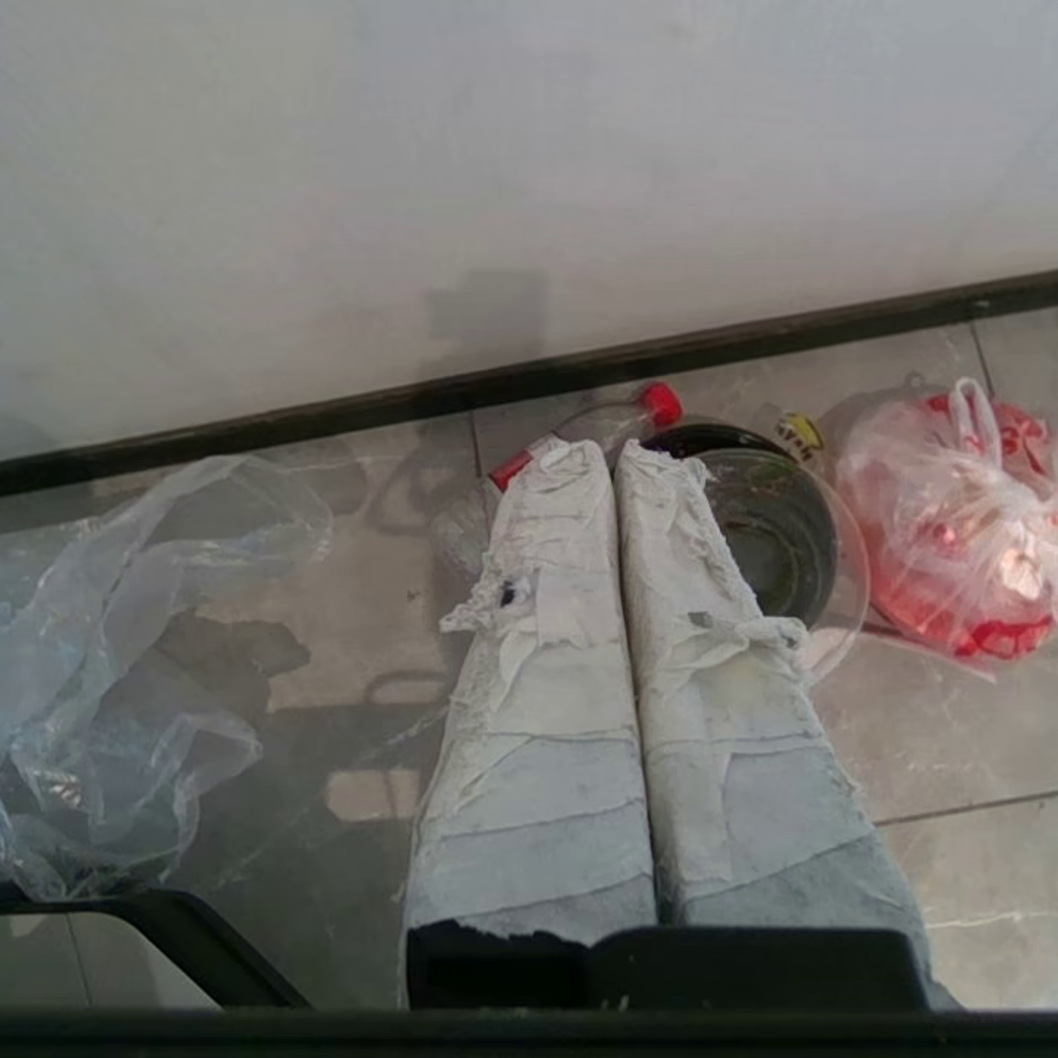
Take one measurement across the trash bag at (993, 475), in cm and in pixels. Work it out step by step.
Actual size ≈ 18.5 cm
Endpoints: (963, 379), (1045, 641)
Apparent size = √((1045 − 963)² + (641 − 379)²) = 275 px
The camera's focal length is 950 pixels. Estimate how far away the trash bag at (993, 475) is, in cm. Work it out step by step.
Depth = focal length × actual size / apparent size = 950 × 18.5 / 275 = 63.9 cm
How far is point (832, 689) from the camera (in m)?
0.691
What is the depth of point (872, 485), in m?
0.647
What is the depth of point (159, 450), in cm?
75.4
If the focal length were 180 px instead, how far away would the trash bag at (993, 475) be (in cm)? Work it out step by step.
Depth = focal length × actual size / apparent size = 180 × 18.5 / 275 = 12.1 cm
